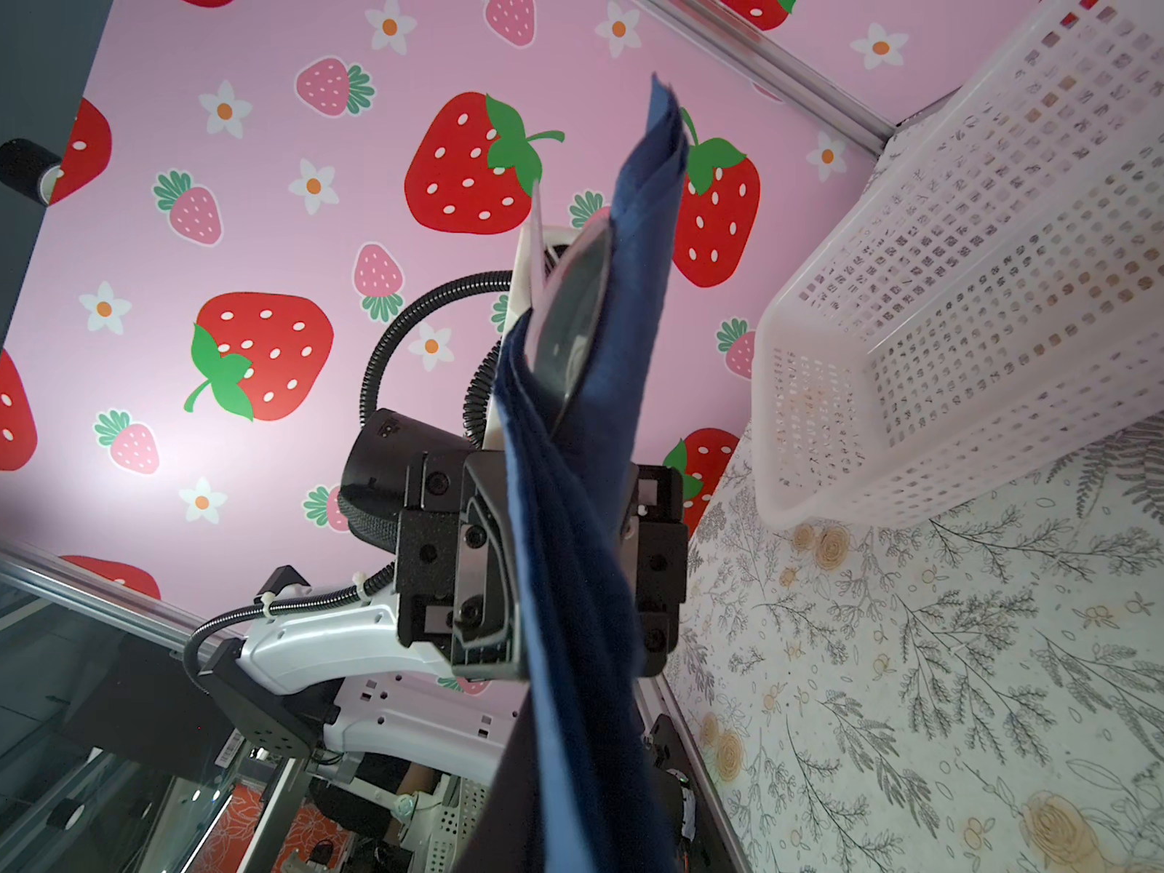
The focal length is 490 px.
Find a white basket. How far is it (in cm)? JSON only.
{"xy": [1036, 289], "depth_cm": 35.9}
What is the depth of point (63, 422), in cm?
65.5
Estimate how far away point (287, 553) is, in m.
0.705
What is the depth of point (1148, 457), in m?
0.260
